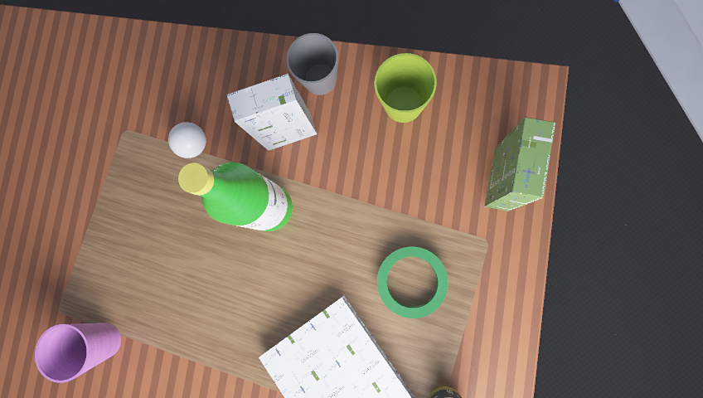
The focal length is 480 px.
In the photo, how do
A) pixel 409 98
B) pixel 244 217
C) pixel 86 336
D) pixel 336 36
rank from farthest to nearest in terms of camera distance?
pixel 336 36
pixel 409 98
pixel 86 336
pixel 244 217

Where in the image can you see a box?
(272,113)

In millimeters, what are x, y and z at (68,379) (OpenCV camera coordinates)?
(-391, 249, 666)

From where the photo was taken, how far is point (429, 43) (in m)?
1.503

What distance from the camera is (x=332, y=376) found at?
2.302 ft

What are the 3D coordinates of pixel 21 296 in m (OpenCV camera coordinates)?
(-0.542, 0.160, 0.792)

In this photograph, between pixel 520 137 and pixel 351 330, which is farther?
pixel 351 330

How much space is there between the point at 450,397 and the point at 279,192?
1.219 feet

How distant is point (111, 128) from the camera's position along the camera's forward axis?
0.813 metres

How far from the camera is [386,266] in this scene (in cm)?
72.5

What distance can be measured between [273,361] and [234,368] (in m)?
0.082

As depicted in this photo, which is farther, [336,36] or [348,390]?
[336,36]

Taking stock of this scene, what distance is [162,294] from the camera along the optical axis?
2.534 ft

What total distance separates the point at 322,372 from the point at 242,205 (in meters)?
0.295

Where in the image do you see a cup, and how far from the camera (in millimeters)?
(313, 62), 784 millimeters

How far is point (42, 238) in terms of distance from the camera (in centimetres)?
80.1

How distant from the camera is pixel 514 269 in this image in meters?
0.733

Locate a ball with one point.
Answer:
[186, 140]

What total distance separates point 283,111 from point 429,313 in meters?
0.359

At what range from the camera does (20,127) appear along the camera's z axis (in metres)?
0.827
